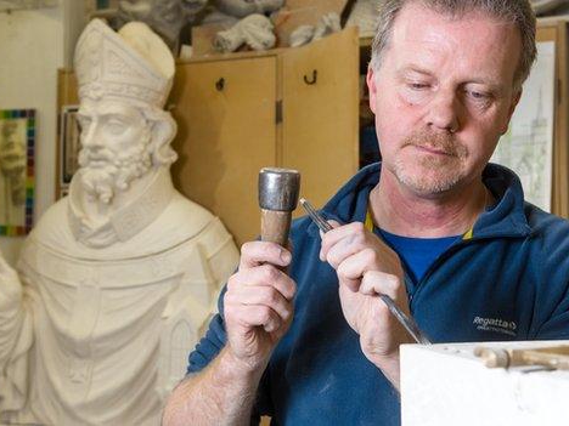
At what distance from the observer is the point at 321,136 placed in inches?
115

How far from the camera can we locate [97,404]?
290 cm

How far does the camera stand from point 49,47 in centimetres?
349

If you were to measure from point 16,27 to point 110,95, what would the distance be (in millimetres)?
838

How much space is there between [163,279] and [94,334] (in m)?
0.31

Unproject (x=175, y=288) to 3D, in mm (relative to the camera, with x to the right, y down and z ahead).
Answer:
(-386, 267, 2952)

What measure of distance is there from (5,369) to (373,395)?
2233mm

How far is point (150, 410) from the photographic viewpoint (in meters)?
2.87

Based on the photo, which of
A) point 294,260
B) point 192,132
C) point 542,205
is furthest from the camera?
point 192,132

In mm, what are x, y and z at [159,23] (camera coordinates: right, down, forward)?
(-521, -793, 3479)

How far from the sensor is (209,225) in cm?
305

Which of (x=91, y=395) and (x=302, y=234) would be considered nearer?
(x=302, y=234)

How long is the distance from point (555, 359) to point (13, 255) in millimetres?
3207

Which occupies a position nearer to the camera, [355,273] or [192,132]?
[355,273]

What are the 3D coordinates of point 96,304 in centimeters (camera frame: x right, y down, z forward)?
(-68, 33, 299)

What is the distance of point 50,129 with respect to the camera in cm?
348

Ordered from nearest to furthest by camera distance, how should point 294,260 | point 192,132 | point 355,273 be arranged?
point 355,273, point 294,260, point 192,132

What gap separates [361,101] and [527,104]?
22.8 inches

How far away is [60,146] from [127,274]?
767 millimetres

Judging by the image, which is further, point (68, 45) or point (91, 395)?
point (68, 45)

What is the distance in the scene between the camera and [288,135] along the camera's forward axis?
3.09 meters

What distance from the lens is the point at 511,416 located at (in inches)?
22.8

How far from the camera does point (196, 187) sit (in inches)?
131
